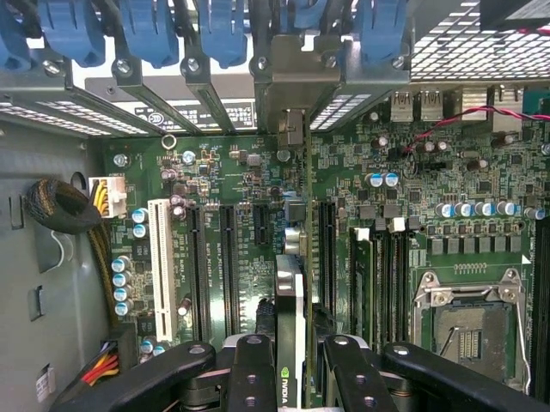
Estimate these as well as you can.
Of the spot at pixel (x=378, y=20) and the spot at pixel (x=247, y=266), the more distant from the viewpoint is the spot at pixel (x=247, y=266).
The distance from the spot at pixel (x=253, y=67) to the spot at pixel (x=361, y=164) is 130 mm.
The estimated depth of the spot at pixel (x=253, y=67) from the camera is 101 mm.
Ranking the spot at pixel (x=361, y=164) and the spot at pixel (x=192, y=124) by depth, the farther comes out as the spot at pixel (x=361, y=164).
Between the spot at pixel (x=435, y=76) and the spot at pixel (x=229, y=177), the nearer to the camera turns out to be the spot at pixel (x=435, y=76).
The 3D distance between the spot at pixel (x=378, y=20) and the spot at pixel (x=435, y=76) comes to 102 mm.
